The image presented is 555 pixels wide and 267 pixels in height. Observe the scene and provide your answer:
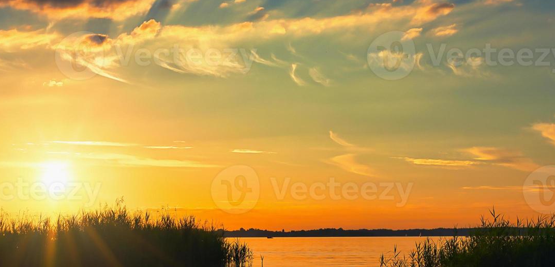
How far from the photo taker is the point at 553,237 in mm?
30000

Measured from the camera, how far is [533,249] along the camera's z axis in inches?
1164

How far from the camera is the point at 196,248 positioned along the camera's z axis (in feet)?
124

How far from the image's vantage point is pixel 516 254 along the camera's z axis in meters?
29.4

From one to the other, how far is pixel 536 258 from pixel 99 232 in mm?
18187

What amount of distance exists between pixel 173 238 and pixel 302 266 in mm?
7831

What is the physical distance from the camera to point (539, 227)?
1195 inches

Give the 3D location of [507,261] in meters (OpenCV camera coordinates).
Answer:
(8.54, 4.80, 29.35)

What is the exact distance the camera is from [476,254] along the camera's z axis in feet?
97.6

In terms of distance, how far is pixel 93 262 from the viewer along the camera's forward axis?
32.7m

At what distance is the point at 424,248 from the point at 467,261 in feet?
16.2

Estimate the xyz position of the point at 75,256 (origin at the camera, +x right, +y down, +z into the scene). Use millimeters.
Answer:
(-8640, 5292, 32325)

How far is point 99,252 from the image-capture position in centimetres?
3324

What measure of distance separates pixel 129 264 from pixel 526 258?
645 inches

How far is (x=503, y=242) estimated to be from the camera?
29722 millimetres

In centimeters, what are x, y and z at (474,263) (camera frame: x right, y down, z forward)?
(739, 493, 2958)
